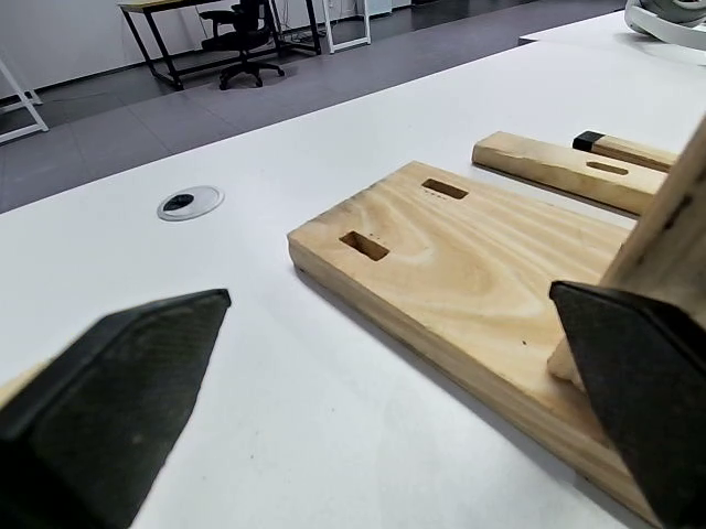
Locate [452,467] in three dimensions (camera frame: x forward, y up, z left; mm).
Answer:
(136, -76, -36)

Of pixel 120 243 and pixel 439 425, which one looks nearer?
pixel 439 425

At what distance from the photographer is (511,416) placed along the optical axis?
0.14 m

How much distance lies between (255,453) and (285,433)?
15 mm

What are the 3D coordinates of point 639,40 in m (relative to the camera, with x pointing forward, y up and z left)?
(0.585, 0.433, -0.491)

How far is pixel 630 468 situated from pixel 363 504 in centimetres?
10.0

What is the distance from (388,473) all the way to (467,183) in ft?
0.63

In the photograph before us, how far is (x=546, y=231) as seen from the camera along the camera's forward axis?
0.649 feet

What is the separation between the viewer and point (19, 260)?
26.4 centimetres

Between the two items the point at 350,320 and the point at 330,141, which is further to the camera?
the point at 330,141

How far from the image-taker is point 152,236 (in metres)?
0.28

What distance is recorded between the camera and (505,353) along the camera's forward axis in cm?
14.3

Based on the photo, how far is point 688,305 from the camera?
8.5 centimetres

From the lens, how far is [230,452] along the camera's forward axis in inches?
5.97

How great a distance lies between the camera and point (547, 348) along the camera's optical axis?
143 millimetres

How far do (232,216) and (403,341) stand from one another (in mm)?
198

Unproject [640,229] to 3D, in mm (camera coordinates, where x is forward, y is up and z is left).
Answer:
(90, 14, -74)

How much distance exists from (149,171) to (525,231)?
36.7 cm

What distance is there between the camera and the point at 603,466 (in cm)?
12.0

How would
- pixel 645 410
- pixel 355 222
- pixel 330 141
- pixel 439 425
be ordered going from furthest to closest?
pixel 330 141 → pixel 355 222 → pixel 439 425 → pixel 645 410

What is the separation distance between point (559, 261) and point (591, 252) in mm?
20

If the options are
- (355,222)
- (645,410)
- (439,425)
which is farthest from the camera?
(355,222)

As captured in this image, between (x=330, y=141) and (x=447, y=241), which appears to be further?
(x=330, y=141)
